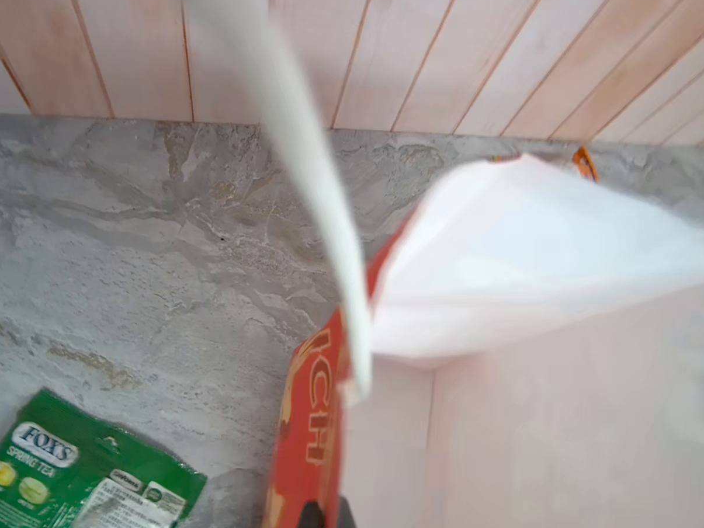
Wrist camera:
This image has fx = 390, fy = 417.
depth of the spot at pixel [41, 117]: 348 mm
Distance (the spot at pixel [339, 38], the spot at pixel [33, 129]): 282 mm
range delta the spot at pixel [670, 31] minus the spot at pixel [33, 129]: 77 mm
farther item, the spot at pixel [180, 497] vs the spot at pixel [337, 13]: the spot at pixel [337, 13]
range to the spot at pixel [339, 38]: 350 mm
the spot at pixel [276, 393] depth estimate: 319 mm
